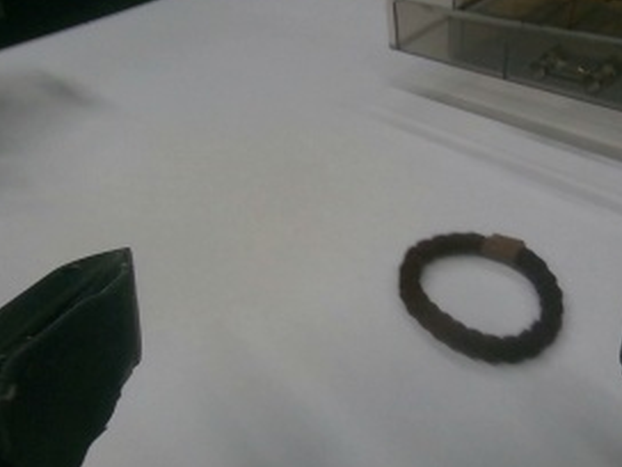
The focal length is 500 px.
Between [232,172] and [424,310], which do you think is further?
[232,172]

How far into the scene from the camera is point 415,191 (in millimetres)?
248

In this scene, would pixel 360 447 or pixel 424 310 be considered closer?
pixel 360 447

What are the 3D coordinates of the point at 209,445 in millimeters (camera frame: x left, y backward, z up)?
(33, -163, -69)

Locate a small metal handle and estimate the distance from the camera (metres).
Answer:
(568, 67), 0.221 metres

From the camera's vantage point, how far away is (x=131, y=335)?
0.284ft

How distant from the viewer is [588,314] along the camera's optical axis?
6.98 inches

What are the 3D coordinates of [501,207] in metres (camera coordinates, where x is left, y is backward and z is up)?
(-0.089, -0.229, 0.012)

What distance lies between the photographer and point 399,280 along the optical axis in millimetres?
200

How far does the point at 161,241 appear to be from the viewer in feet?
0.815

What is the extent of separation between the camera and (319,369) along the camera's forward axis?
0.178 metres

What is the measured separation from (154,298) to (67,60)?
35.7 centimetres

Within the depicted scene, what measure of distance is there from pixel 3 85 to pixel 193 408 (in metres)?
0.407

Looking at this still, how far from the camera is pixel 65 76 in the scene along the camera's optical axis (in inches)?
17.49

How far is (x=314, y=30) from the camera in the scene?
0.443 metres

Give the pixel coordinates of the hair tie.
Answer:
(483, 298)

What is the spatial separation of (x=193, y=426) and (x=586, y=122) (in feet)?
0.832

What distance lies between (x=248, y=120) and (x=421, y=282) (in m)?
0.182

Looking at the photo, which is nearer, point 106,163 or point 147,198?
point 147,198
